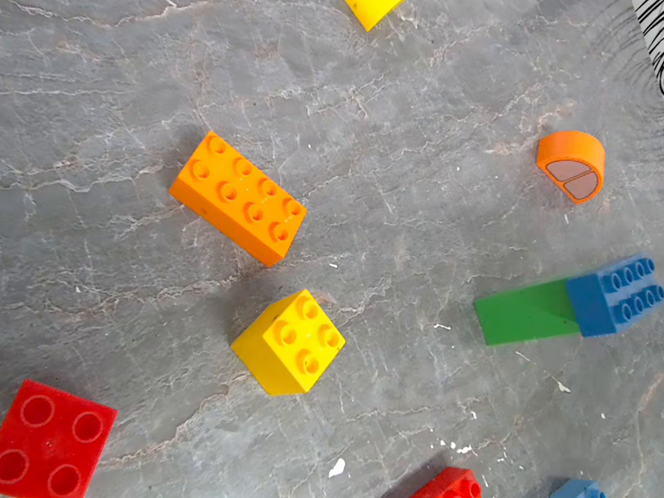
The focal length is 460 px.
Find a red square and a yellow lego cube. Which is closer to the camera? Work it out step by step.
Red square: at (43, 456), depth ≈ 14.6 cm
Yellow lego cube: at (292, 341), depth ≈ 20.2 cm
Compare the depths: 14.6 < 20.2
Answer: red square
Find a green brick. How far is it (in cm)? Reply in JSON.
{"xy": [523, 315], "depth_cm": 30.2}
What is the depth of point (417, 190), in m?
0.330
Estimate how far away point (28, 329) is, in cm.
18.6
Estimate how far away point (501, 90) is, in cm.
42.4
